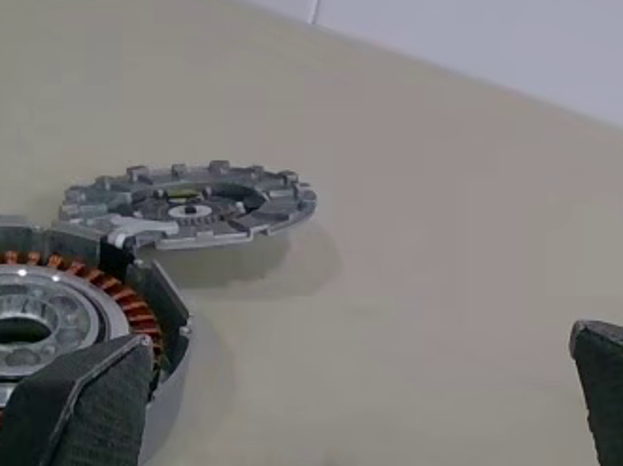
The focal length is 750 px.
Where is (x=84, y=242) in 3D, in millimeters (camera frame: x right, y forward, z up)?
(-66, 213, -3)

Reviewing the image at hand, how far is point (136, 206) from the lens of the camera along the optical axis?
24.4 cm

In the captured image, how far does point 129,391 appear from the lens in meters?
0.092

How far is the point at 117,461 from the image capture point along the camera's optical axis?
8.5 centimetres

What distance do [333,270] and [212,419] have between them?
0.298 feet

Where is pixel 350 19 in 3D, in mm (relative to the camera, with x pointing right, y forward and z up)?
(31, 611, 171)

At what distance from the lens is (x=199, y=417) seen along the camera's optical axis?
0.634 ft

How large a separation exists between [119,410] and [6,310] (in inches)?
4.35

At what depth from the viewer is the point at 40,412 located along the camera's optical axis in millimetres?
71

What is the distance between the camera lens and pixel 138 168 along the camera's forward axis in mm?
263

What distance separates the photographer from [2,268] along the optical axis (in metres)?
0.193

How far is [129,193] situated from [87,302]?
6.7 centimetres

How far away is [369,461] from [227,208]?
101mm

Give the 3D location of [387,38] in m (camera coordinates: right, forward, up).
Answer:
(0.061, 0.608, 0.155)

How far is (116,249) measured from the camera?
212 millimetres

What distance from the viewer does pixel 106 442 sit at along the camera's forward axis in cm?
8.1
